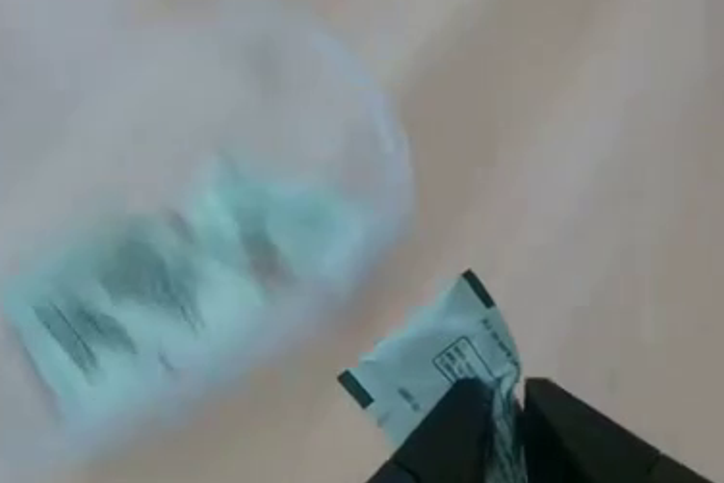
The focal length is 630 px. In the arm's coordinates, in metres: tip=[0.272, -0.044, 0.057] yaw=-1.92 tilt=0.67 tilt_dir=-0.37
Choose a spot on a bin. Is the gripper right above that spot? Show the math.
Bin: pixel (108, 245)
Going straight down, the gripper lands at: (471, 437)
Gap right in the picture: about -0.114 m
Gap up in the picture: about 0.059 m
Picture right, in the arm's axes = (cos(yaw), sin(yaw)) = (cos(-1.92), sin(-1.92)) = (-0.342, -0.940)
Picture up, in the arm's axes = (-sin(yaw), cos(yaw)) = (0.940, -0.342)
Move = gap right * picture right + gap up * picture up = -0.114 * (-0.342, -0.940) + 0.059 * (0.940, -0.342) = (0.094, 0.087) m
Goal = tip + move = (0.272, -0.044) + (0.094, 0.087) = (0.366, 0.043) m
Length of the move = sqrt(0.094^2 + 0.087^2) = 0.128 m
Lined up (within 0.02 m)? 0.128 >= 0.02, so no
